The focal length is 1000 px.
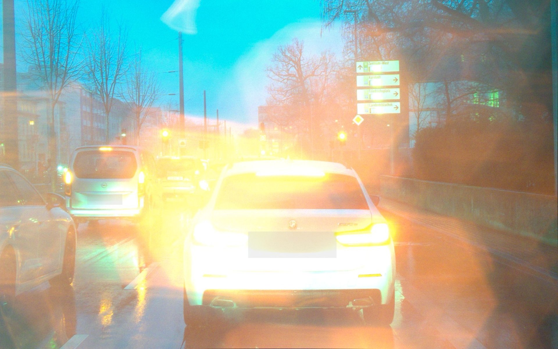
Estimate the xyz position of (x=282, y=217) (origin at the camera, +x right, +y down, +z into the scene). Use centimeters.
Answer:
(4, 36, 791)

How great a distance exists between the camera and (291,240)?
7878 mm

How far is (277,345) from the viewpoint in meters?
7.81

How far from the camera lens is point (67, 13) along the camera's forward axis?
93.6ft

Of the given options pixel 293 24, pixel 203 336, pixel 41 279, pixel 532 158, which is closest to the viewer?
pixel 203 336

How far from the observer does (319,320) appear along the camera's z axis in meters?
7.80

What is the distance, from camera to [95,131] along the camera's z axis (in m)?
20.5

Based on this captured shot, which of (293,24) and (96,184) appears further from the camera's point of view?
(293,24)

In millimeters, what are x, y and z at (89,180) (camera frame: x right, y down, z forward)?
(-3869, 197, 20499)

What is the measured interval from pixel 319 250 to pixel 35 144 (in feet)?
44.7

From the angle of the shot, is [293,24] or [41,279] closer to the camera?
[41,279]

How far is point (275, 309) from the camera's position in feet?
25.7

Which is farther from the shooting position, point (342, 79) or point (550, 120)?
point (342, 79)

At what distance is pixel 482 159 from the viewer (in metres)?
28.4

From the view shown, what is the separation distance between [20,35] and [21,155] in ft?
9.41

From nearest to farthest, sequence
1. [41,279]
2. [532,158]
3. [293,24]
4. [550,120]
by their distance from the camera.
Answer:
1. [41,279]
2. [550,120]
3. [532,158]
4. [293,24]

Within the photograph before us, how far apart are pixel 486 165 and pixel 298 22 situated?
16907 mm

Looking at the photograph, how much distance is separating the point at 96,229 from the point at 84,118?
7.50ft

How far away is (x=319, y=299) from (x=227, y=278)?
75 centimetres

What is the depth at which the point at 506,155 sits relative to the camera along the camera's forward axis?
23.7m

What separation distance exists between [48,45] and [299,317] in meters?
22.3

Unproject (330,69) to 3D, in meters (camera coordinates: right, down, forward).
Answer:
(2.16, -4.14, 40.86)

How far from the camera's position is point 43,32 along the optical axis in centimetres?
2913
